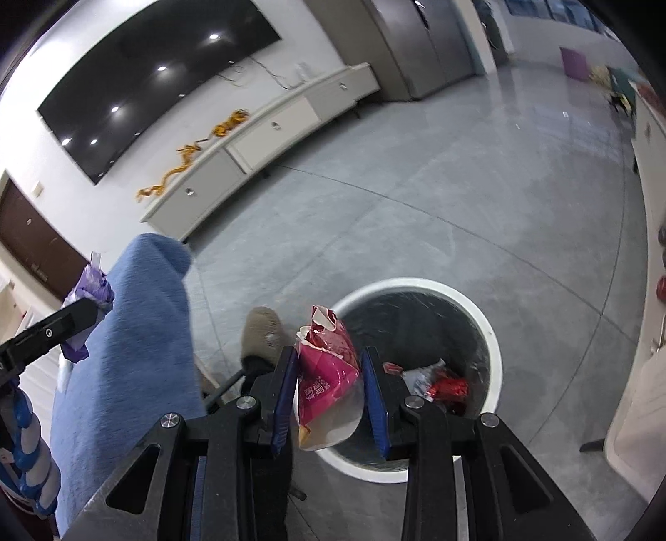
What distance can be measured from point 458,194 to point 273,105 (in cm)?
120.8

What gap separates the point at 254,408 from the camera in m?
0.076

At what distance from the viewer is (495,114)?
0.932m

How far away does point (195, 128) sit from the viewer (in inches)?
49.52

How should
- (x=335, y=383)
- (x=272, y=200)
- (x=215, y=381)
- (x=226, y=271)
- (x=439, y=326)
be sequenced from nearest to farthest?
(x=335, y=383) < (x=439, y=326) < (x=215, y=381) < (x=226, y=271) < (x=272, y=200)

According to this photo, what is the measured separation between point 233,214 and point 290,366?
157.1 centimetres

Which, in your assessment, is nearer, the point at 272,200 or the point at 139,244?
the point at 139,244

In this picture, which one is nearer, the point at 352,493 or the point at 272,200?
the point at 352,493

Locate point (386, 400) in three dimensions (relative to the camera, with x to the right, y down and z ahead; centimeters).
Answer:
(2.0, 4.0, 8.3)

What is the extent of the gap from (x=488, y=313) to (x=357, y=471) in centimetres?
45.9

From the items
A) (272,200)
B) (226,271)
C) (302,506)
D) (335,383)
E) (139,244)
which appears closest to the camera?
(335,383)

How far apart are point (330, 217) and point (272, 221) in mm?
337

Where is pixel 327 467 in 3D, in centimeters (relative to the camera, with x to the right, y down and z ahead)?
(-0.3, 39.0, 46.4)

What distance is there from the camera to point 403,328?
383 mm

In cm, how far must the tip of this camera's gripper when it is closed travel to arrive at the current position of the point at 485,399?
19.5

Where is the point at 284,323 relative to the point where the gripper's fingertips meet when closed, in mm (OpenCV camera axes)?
(-134, 64, 632)

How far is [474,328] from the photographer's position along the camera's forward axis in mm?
259

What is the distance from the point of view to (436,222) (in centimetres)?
71.6

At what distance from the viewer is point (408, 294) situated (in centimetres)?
33.1

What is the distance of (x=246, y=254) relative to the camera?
3.599 ft

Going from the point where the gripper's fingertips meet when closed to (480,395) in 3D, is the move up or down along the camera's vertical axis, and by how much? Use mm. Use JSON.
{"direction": "down", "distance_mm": 86}

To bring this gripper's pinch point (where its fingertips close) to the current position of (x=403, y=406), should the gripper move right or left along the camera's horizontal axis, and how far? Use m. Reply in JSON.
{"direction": "right", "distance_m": 0.024}

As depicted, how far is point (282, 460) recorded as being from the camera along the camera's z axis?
340 millimetres

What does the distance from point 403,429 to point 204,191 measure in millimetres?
1566

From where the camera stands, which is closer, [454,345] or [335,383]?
[335,383]

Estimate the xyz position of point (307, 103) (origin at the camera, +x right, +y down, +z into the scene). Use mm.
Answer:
(-134, -1184, 1309)

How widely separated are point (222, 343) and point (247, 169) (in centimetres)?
106.5
